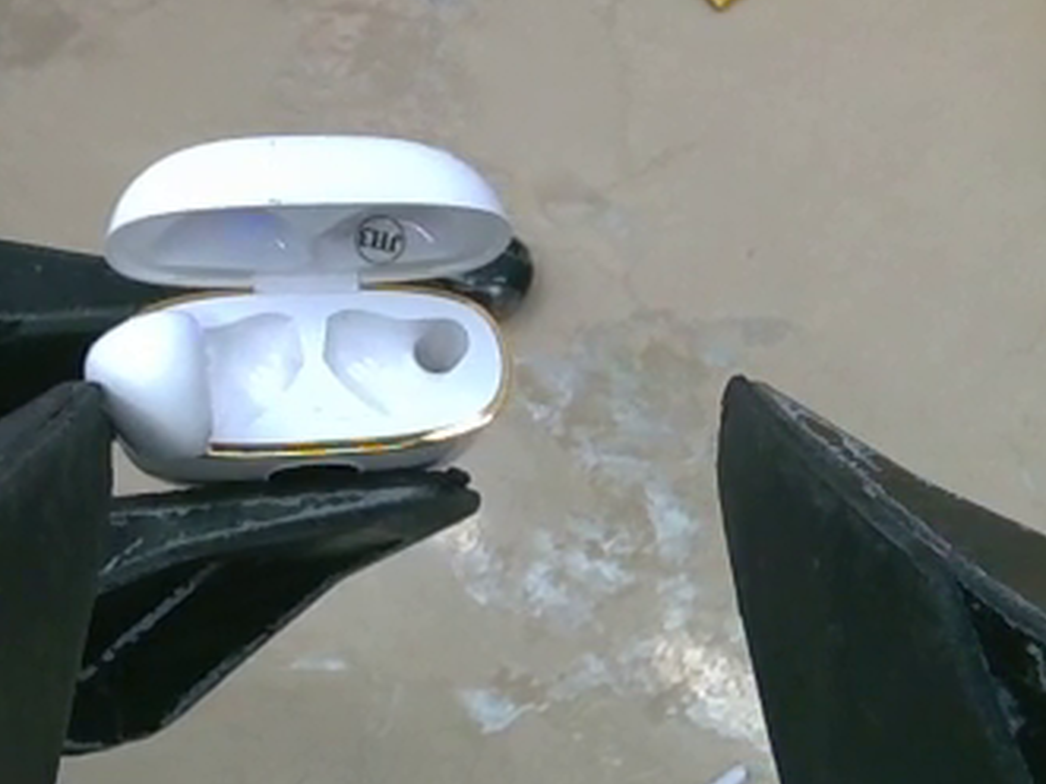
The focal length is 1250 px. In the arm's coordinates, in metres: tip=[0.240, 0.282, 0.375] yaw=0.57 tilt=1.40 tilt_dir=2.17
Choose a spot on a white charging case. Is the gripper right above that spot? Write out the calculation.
White charging case: pixel (298, 352)
Spot straight below the gripper: (439, 463)
Gap right in the picture ≈ -0.017 m
Gap up in the picture ≈ 0.012 m
Picture right, in the arm's axes = (cos(yaw), sin(yaw)) = (cos(0.57), sin(0.57)) = (0.842, 0.540)
Picture up, in the arm's axes = (-sin(yaw), cos(yaw)) = (-0.540, 0.842)
Move = gap right · picture right + gap up · picture up = -0.017 · (0.842, 0.540) + 0.012 · (-0.540, 0.842) = (-0.021, 0.001) m
Target = tip + move = (0.240, 0.282) + (-0.021, 0.001) = (0.219, 0.283) m
Length of the move = √((-0.021)² + 0.001²) = 0.021 m
Lined up (within 0.02 m)? 0.021 ≥ 0.02, so no
